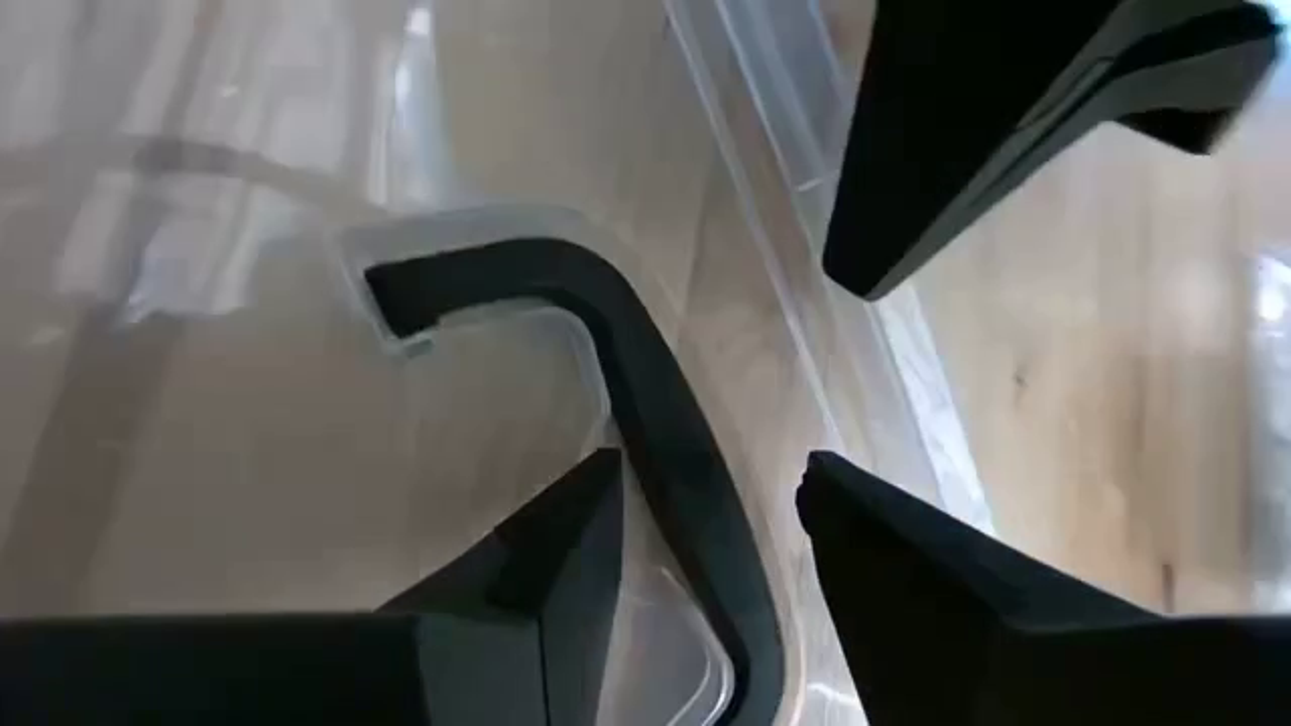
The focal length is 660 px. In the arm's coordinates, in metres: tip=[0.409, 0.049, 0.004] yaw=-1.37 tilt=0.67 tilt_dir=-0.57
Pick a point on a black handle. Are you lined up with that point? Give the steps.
Black handle: pixel (642, 384)
Where the gripper would land if lowered vertically: (682, 471)
Gap right in the picture: about -0.008 m
Gap up in the picture: about 0.016 m
Picture right, in the arm's axes = (cos(yaw), sin(yaw)) = (cos(-1.37), sin(-1.37)) = (0.199, -0.980)
Picture up, in the arm's axes = (-sin(yaw), cos(yaw)) = (0.980, 0.199)
Move = gap right * picture right + gap up * picture up = -0.008 * (0.199, -0.980) + 0.016 * (0.980, 0.199) = (0.014, 0.011) m
New position = tip + move = (0.409, 0.049) + (0.014, 0.011) = (0.423, 0.060) m
Distance to move = sqrt(0.014^2 + 0.011^2) = 0.018 m
Lined up (within 0.02 m)? 0.018 < 0.02, so yes
